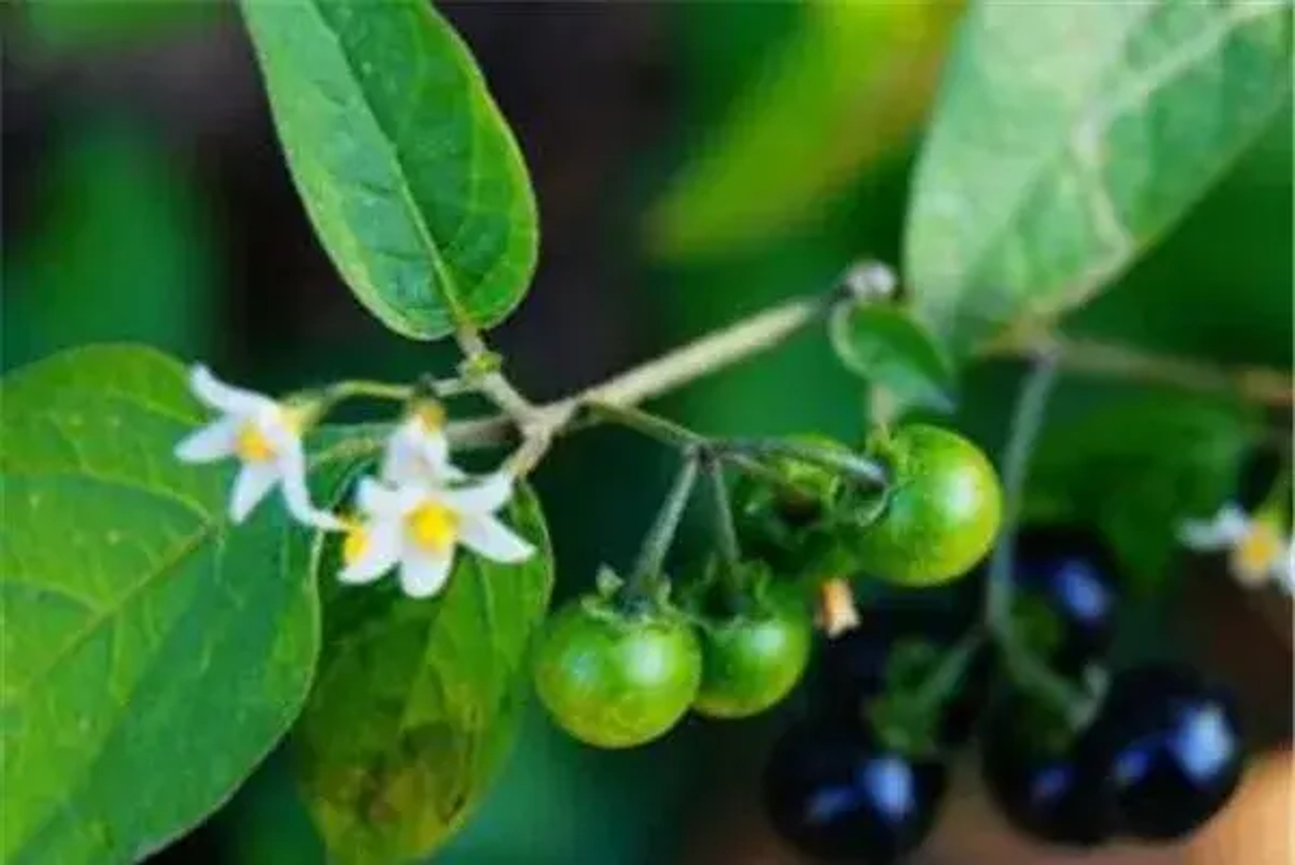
[request] If I'm looking through this camera, how far away is the berry cluster at pixel (x=765, y=589)? Tell me briefly.
[reply] In camera coordinates, the berry cluster at pixel (x=765, y=589) has a depth of 18.9 centimetres.
[request] If I'm looking through this camera, how far away is the branch at pixel (x=674, y=367)? Tell me briefly.
[reply] In camera coordinates, the branch at pixel (x=674, y=367) has a depth of 19.8 centimetres.
[request] If I'm looking through this camera, how far away is the green stem at pixel (x=1006, y=551)? Tell me briefly.
[reply] In camera coordinates, the green stem at pixel (x=1006, y=551) has a depth of 22.6 centimetres.
